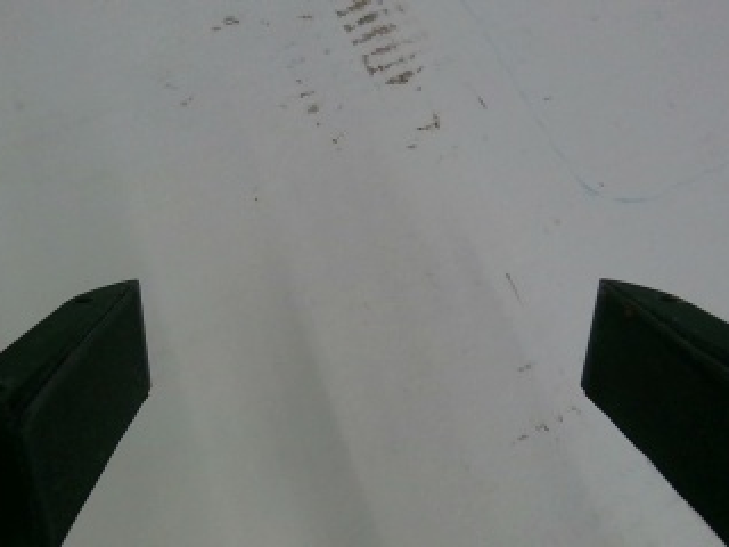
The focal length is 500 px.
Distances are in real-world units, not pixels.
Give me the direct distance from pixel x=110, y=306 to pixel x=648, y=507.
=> 9.7 in
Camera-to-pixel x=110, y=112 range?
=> 9.9 in
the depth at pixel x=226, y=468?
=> 8.3 in
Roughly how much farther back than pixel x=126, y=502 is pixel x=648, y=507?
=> 1.2 in
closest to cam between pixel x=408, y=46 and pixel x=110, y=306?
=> Pixel x=110, y=306
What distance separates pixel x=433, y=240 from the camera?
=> 10.1 in
